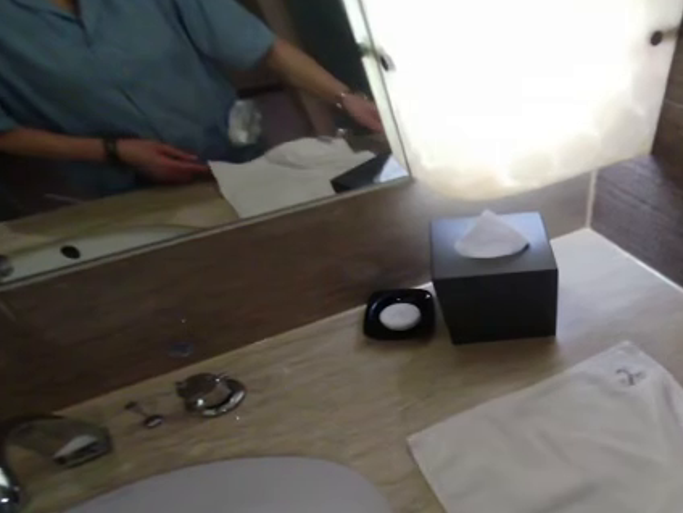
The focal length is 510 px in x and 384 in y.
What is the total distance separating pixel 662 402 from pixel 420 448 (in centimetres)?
26.7

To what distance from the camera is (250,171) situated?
112.8 centimetres

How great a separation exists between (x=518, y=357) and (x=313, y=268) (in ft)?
0.957

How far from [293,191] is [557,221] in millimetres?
477

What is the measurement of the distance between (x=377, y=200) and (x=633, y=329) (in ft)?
1.240

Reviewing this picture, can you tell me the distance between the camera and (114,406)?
670 mm

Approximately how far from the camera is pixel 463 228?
1.811ft

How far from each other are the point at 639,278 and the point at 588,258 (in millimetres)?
93

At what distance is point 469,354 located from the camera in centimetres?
59.1

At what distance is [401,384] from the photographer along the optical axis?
1.909ft

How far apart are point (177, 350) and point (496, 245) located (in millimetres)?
412

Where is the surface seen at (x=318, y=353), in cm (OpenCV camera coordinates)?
(-2.9, 15.9, 66.2)

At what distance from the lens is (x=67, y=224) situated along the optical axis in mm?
1194

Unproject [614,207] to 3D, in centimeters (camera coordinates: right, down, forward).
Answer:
(37.0, -10.2, 66.8)

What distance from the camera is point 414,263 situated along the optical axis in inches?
27.61

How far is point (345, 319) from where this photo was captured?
0.695 m

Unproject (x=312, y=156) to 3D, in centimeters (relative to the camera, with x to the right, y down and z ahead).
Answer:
(-3.8, -24.4, 110.8)

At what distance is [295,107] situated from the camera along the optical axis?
8.174 feet
